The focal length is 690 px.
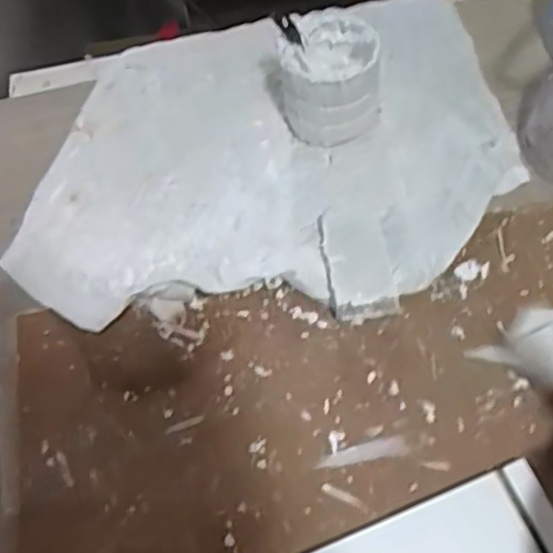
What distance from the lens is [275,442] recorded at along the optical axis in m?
0.367

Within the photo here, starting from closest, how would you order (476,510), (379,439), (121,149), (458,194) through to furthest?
(476,510)
(379,439)
(458,194)
(121,149)

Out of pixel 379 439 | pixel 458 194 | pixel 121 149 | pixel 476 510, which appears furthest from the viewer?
pixel 121 149

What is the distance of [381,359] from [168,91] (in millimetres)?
261

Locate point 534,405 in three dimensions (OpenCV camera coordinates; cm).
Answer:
(13.8, 6.9, 36.9)

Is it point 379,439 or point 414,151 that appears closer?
point 379,439

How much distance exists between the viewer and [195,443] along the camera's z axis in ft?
1.215

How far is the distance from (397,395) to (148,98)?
0.285 m

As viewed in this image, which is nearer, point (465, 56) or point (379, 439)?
point (379, 439)

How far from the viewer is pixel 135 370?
0.394 metres

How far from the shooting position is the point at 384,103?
1.537 ft

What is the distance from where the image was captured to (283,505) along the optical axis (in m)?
0.352

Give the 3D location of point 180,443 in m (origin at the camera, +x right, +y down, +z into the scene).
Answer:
(-0.051, 0.089, 0.371)

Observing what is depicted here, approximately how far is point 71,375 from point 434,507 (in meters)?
0.209

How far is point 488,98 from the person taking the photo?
471mm

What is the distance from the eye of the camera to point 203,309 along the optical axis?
40.9cm

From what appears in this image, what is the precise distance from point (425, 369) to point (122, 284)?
0.184m

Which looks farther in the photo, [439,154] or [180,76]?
[180,76]

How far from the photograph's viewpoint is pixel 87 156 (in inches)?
18.67

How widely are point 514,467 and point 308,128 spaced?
0.780 feet

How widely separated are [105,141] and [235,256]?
136mm

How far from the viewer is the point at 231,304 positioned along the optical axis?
41.0 cm

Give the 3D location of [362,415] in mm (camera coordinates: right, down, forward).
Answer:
(46, 75, 372)
